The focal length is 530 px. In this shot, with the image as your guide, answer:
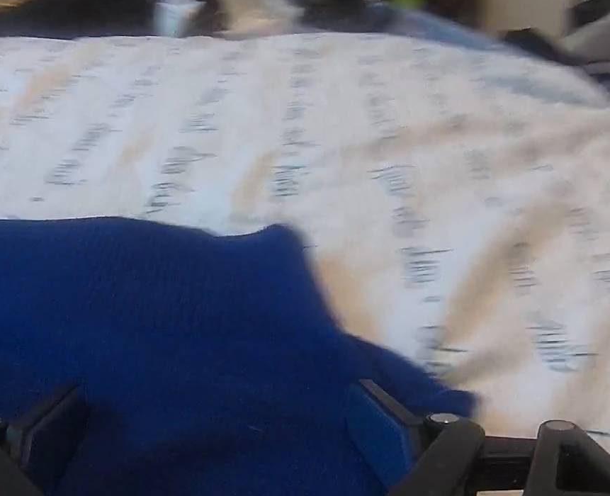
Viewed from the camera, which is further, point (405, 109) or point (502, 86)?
point (502, 86)

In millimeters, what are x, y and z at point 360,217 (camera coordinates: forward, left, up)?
(266, -28, 15)

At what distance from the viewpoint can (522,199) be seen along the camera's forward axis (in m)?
0.303

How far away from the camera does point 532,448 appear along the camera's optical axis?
89 mm

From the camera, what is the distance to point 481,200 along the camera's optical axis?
0.293 metres

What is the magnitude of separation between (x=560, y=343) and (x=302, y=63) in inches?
14.95

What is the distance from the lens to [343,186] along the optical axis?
0.965 ft

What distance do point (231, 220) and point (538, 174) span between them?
219mm

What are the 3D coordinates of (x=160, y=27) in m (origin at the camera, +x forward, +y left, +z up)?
(0.658, 0.187, 0.303)

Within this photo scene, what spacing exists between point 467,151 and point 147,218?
0.737ft

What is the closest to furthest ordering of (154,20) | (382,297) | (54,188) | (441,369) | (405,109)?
(441,369), (382,297), (54,188), (405,109), (154,20)

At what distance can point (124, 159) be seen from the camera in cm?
30.0

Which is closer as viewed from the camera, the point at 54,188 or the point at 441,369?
the point at 441,369

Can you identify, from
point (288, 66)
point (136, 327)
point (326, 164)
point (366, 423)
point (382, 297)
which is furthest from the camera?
point (288, 66)

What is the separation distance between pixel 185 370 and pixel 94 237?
0.069 metres

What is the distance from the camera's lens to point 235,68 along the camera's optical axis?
0.469 metres

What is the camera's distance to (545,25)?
2.103 m

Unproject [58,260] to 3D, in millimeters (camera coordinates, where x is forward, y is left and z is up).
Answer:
(166, 83, -4)

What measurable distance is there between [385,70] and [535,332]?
36.0 centimetres

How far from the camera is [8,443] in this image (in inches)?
3.10

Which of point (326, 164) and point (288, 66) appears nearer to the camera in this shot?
point (326, 164)

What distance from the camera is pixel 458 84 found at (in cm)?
49.5

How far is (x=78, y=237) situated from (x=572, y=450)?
0.539 ft
